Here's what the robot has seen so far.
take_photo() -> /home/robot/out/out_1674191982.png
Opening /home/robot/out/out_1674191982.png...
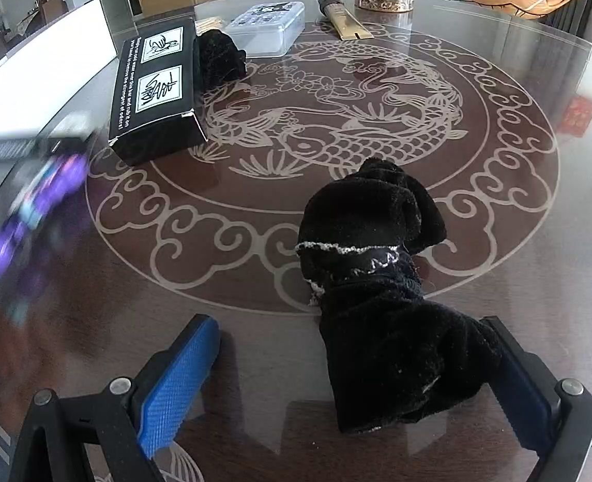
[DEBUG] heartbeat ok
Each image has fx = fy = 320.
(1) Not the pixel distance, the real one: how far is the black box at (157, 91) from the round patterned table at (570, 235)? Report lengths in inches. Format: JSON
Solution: {"estimate_in": 9.9}
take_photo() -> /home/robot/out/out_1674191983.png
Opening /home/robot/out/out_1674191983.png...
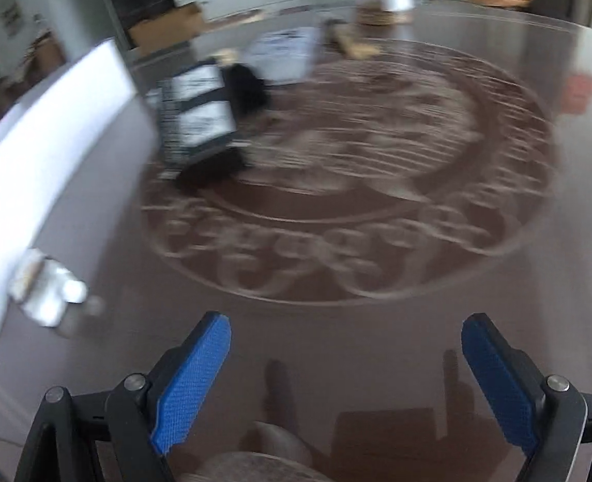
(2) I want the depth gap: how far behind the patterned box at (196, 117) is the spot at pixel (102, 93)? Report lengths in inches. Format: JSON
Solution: {"estimate_in": 5.2}
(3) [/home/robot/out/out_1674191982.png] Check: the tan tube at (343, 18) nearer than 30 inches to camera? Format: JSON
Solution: {"estimate": true}
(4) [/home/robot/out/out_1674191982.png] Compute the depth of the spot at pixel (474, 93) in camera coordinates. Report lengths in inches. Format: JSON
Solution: {"estimate_in": 7.8}
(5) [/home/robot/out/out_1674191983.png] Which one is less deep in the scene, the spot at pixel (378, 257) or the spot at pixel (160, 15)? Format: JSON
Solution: {"estimate": "spot at pixel (378, 257)"}
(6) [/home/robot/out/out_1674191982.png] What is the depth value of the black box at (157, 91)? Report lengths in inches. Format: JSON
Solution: {"estimate_in": 6.6}
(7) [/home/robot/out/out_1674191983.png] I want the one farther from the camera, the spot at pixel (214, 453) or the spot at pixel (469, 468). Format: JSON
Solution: {"estimate": "spot at pixel (214, 453)"}
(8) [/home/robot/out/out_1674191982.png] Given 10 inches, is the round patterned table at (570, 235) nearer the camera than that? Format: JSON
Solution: {"estimate": true}
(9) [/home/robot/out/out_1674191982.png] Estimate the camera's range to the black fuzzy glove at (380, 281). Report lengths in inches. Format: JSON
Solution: {"estimate_in": 3.6}
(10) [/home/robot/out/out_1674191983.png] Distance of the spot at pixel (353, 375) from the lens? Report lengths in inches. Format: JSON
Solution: {"estimate_in": 5.0}
